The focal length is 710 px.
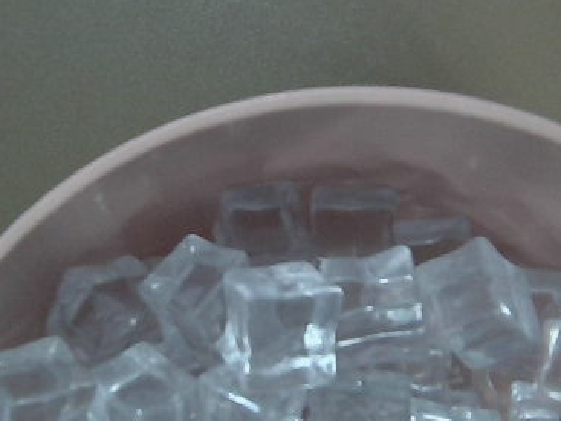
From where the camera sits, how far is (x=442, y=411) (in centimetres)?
17.1

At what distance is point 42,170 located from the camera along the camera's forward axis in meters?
0.241

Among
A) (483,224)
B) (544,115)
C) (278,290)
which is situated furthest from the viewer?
(544,115)

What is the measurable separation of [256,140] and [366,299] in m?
0.047

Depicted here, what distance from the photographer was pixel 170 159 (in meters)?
0.149

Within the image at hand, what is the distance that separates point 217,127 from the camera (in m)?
0.142

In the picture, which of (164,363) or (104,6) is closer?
(164,363)

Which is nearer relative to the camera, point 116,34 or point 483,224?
point 483,224

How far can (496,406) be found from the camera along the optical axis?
6.92 inches

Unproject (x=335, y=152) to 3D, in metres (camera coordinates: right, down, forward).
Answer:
(0.013, -0.013, 0.165)

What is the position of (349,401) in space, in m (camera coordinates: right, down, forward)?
(0.016, 0.045, 0.163)

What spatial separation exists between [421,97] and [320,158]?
0.037 m

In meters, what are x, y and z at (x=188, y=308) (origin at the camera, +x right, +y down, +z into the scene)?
(-0.022, 0.024, 0.169)

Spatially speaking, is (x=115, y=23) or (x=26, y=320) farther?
(x=115, y=23)

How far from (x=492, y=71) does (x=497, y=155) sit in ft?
0.306

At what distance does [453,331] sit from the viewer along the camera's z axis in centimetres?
16.9

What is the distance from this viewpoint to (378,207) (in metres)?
0.192

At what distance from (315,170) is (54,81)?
112 mm

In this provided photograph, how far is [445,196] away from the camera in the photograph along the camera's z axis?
185mm

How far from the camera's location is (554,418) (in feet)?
0.568

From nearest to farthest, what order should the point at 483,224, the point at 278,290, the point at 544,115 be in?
the point at 278,290 → the point at 483,224 → the point at 544,115

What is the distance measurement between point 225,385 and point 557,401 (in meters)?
0.082

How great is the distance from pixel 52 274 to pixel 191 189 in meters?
0.038
